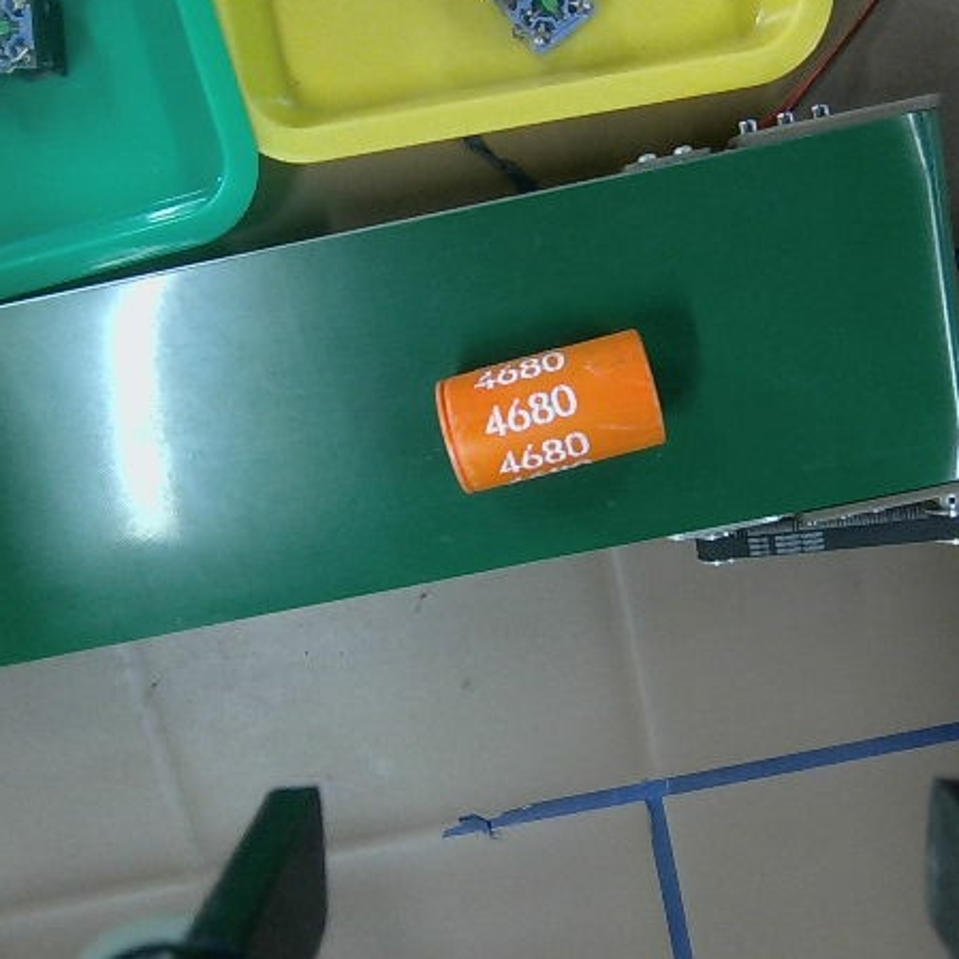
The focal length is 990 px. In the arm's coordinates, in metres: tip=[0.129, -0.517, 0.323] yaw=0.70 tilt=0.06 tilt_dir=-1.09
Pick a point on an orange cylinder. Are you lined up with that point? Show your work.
Orange cylinder: pixel (535, 415)
Going straight down, the gripper lands at: (585, 497)
Error right in the picture ~ -0.018 m
Error up in the picture ~ 0.040 m
Picture right, in the arm's axes = (cos(yaw), sin(yaw)) = (cos(0.70), sin(0.70)) = (0.765, 0.644)
Picture up, in the arm's axes = (-sin(yaw), cos(yaw)) = (-0.644, 0.765)
Move = error right * picture right + error up * picture up = -0.018 * (0.765, 0.644) + 0.040 * (-0.644, 0.765) = (-0.040, 0.019) m
Target = tip + move = (0.129, -0.517) + (-0.040, 0.019) = (0.089, -0.498) m
Length of the move = sqrt((-0.040)**2 + 0.019**2) = 0.044 m
Lined up (within 0.02 m)? 0.044 >= 0.02, so no
